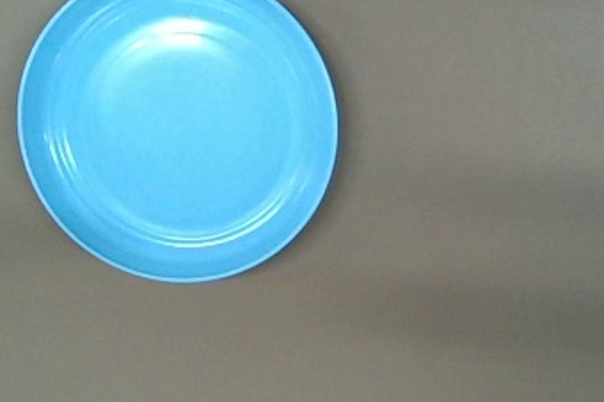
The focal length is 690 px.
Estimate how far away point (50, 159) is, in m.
0.439
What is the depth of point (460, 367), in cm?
48.3
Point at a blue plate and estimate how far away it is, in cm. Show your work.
Position in the image: (176, 121)
Endpoints: (18, 122), (336, 122)
Apparent size = 336 - 18 = 318 px
Physical size ≈ 19.9 cm
Distance = focal length * physical size / apparent size = 690 * 19.9 / 318 = 43.2 cm
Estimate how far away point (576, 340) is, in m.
0.478
